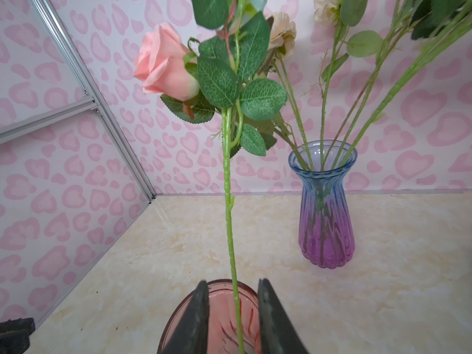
If a laser pointer held at the vase @ [327, 245] put its dot on the green flower stem @ [227, 112], in which direction across the image was it shining, right or left?
=> left
If you cropped rows off the bottom of the photo one at a time, which of the green flower stem @ [227, 112] or the vase @ [327, 245] would disappear first?
=> the vase
Starting at the camera, which would the arm touch after the shorter straight move, the green flower stem @ [227, 112] or the vase @ [327, 245]?
=> the green flower stem
To crop this photo so the green flower stem @ [227, 112] stays in but the vase @ [327, 245] is cut off, which side should I trim from, left or right?
=> right
Would the camera flash's light be weaker by the time it reached the vase @ [327, 245] than at the green flower stem @ [227, 112]?
=> yes
